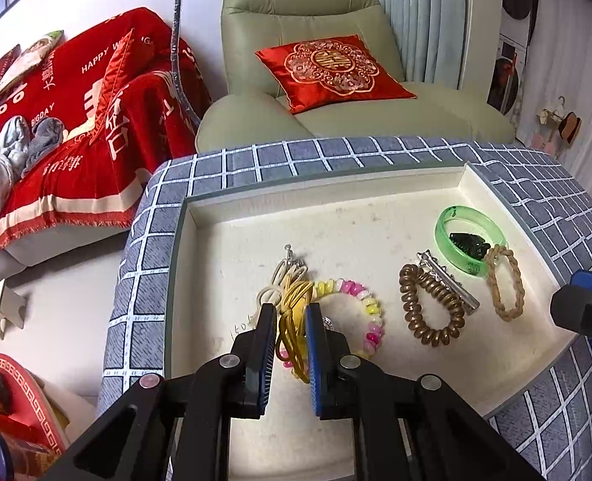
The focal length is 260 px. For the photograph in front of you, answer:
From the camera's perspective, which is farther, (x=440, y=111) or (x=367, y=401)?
(x=440, y=111)

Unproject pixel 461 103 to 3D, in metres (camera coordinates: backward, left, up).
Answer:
(-0.671, -0.565, 0.471)

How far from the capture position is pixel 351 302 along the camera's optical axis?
170 millimetres

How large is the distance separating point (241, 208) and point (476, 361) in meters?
0.22

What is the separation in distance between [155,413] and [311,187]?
200 millimetres

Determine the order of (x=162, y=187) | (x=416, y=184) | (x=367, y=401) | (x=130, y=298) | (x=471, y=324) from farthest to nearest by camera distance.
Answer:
1. (x=162, y=187)
2. (x=416, y=184)
3. (x=130, y=298)
4. (x=471, y=324)
5. (x=367, y=401)

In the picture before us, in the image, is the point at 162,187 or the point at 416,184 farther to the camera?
the point at 162,187

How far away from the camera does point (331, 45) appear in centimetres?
71.9

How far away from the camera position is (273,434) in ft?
0.38

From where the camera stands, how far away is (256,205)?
224 millimetres

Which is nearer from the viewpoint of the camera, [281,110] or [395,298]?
[395,298]

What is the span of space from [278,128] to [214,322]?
0.47 m

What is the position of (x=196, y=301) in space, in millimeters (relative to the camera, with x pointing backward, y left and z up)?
(-174, 71, -43)

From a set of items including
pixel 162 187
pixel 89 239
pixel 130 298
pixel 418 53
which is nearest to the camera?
pixel 130 298

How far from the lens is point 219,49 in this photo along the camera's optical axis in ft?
3.49

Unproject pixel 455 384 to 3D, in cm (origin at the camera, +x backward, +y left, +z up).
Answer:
(-12.5, -10.2, -9.1)

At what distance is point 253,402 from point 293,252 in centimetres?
14.0

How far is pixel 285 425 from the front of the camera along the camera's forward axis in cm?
12.0

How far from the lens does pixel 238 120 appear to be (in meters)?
0.54

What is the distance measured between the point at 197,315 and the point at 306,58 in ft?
2.73

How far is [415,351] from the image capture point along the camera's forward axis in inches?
5.64

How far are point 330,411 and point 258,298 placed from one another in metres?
0.11

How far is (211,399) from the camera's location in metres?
0.06
